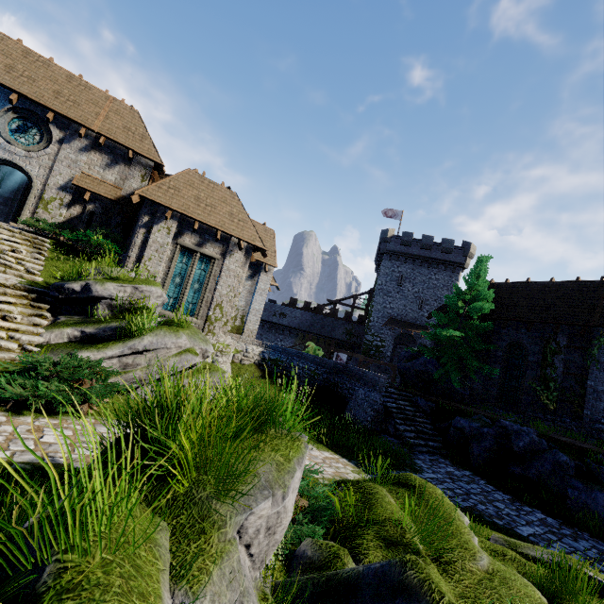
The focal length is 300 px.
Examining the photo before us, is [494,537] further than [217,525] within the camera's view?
Yes

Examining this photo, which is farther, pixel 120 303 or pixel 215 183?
pixel 215 183

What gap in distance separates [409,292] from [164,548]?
131 feet

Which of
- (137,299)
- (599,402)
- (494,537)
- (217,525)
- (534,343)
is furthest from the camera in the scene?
(534,343)

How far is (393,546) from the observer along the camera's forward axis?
13.9ft

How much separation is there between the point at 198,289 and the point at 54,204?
7.96m

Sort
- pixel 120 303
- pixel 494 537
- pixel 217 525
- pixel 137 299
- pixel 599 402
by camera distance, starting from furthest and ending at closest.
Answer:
pixel 599 402
pixel 137 299
pixel 120 303
pixel 494 537
pixel 217 525

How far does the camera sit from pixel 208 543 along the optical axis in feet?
7.38

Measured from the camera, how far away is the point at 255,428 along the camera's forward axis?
3912 mm

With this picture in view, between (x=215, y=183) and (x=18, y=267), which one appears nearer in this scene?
(x=18, y=267)

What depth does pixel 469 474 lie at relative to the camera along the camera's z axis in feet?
37.2

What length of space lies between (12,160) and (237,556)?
19407 millimetres

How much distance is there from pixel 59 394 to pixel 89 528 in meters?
5.40

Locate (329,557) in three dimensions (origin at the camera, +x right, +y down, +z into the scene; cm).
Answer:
(34, 307, 364)

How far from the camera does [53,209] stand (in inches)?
587

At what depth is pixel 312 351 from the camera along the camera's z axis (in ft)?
67.7

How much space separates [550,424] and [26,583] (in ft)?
68.5

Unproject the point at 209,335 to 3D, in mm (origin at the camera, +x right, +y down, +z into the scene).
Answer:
(-5050, 1820, 16406)

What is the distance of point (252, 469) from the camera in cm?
292

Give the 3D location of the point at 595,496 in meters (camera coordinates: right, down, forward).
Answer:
(8.83, 5.87, 9.10)

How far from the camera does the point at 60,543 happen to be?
4.65 feet

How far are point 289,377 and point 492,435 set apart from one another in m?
10.5

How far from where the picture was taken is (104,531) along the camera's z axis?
1660 mm
